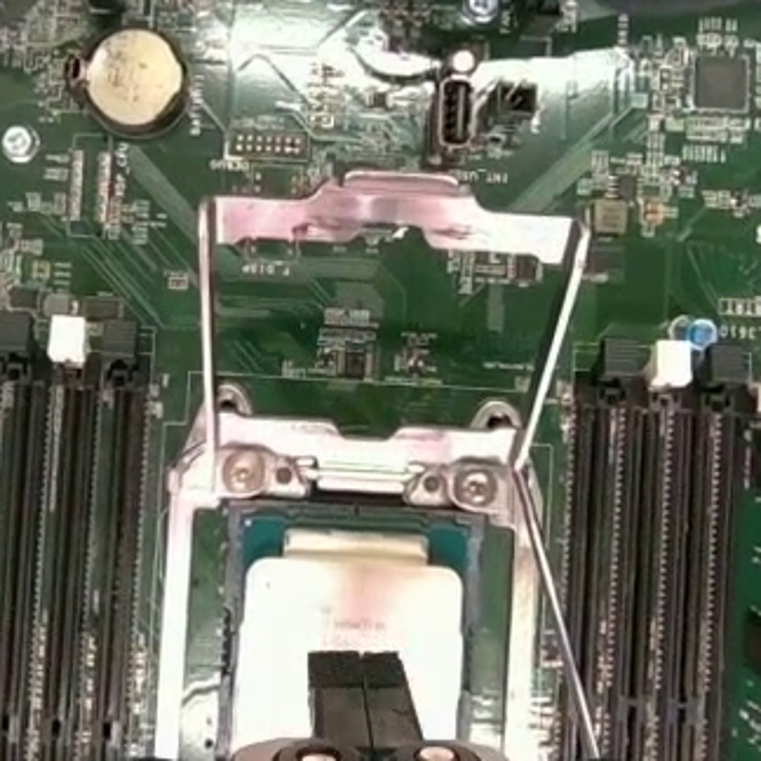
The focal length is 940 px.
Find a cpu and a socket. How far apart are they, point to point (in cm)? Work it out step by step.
Cpu: at (344, 607), depth: about 18.2 cm
Socket: at (189, 529), depth: about 18.9 cm
Difference across the image: about 3.4 cm
Depth difference = 18.9 - 18.2 = 0.7 cm
Straight-line distance = sqrt(difference across the image^2 + depth difference^2) = sqrt(3.4^2 + 0.7^2) = 3.5 cm
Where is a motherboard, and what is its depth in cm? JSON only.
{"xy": [334, 85], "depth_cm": 19.6}
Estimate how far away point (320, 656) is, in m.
0.154
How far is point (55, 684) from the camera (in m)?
0.187
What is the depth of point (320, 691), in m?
0.139
